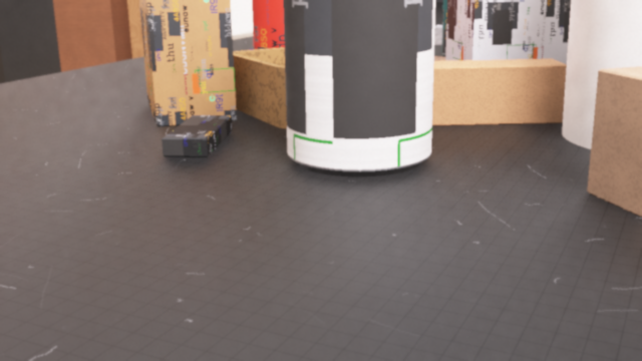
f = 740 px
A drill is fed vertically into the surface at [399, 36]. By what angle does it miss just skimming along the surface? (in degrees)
0
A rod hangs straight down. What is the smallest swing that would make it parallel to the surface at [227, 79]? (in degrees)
0
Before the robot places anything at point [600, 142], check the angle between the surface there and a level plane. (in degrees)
90
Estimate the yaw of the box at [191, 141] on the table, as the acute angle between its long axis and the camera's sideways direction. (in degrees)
84
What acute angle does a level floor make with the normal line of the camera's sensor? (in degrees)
17
